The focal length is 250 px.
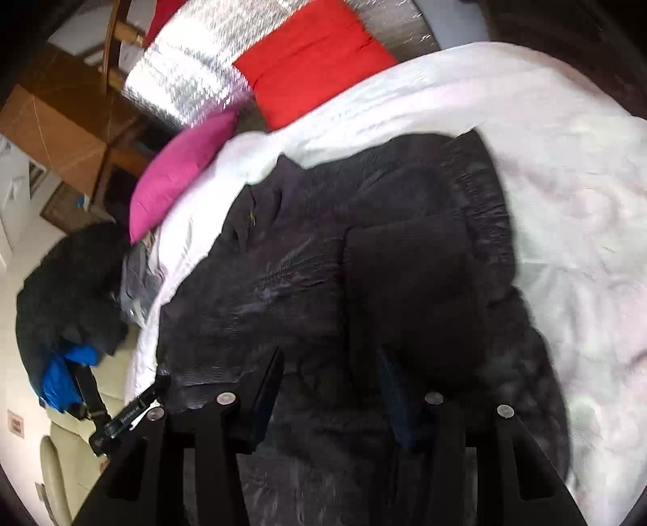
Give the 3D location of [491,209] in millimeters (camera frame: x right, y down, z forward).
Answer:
(101, -46, 125)

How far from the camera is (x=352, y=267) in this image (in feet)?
0.507

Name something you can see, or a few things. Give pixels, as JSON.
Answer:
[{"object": "silver sheet", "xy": [189, 77]}]

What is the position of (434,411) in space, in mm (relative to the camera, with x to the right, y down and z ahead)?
(36, 43, 71)

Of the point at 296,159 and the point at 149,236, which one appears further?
the point at 149,236

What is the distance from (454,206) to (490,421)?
0.413 ft

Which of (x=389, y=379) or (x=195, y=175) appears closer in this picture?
(x=389, y=379)

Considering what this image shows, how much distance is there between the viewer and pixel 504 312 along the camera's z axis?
112 millimetres

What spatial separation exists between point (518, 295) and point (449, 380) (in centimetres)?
6.5

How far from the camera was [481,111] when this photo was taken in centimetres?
18.1

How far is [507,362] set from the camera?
0.100 m

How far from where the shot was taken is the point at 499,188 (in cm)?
12.5

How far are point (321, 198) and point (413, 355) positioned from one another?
0.626 feet

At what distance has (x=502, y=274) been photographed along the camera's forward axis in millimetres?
120

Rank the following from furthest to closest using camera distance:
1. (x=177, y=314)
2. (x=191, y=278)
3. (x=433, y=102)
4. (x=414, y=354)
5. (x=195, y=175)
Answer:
(x=195, y=175) > (x=191, y=278) > (x=177, y=314) > (x=433, y=102) > (x=414, y=354)

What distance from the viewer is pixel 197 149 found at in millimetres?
486

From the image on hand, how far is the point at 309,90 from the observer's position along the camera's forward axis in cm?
49.3

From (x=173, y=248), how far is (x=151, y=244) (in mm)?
114
